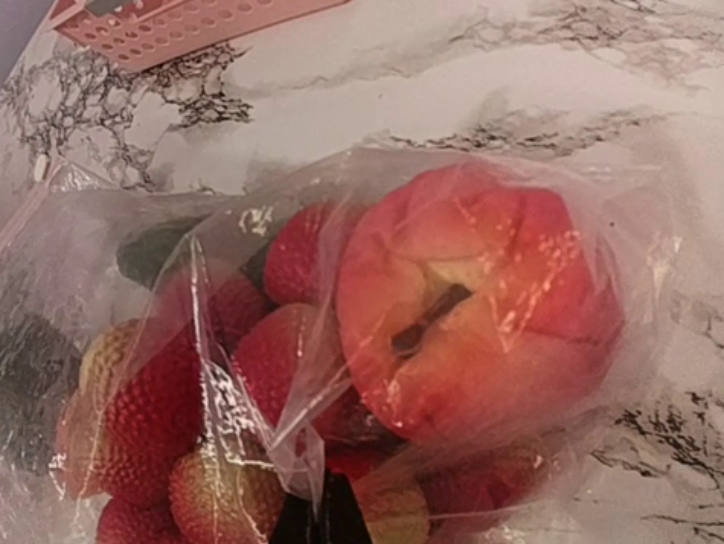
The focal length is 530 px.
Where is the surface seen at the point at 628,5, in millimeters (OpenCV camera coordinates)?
(114, -107, 180)

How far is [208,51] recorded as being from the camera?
312mm

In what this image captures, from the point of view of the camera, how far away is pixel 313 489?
87mm

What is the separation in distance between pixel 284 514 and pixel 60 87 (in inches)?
19.86

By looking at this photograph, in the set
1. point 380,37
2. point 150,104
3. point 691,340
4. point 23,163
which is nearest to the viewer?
point 691,340

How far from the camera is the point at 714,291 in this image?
0.14 meters

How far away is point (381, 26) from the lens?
24.2cm

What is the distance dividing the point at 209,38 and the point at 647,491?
0.33 m

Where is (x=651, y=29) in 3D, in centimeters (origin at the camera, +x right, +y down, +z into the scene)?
(11.8, -9.3, 17.3)

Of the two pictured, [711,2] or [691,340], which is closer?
[691,340]

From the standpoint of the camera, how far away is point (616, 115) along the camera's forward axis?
17.3cm

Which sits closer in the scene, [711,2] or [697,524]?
[697,524]

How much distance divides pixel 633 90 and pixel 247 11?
211 mm

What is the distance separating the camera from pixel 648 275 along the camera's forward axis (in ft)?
0.50

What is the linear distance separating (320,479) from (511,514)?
86mm

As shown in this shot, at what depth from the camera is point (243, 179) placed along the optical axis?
255 millimetres

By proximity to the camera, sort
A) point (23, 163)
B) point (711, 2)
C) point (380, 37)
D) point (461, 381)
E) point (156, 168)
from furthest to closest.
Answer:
point (23, 163) > point (156, 168) > point (380, 37) > point (711, 2) > point (461, 381)

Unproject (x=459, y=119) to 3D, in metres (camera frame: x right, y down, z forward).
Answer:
(0.040, -0.061, 0.205)

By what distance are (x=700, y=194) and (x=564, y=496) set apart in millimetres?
106

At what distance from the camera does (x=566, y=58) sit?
0.619 feet

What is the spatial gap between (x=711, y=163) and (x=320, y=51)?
0.639ft

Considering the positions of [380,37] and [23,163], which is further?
[23,163]

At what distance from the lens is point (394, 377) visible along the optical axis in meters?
0.11
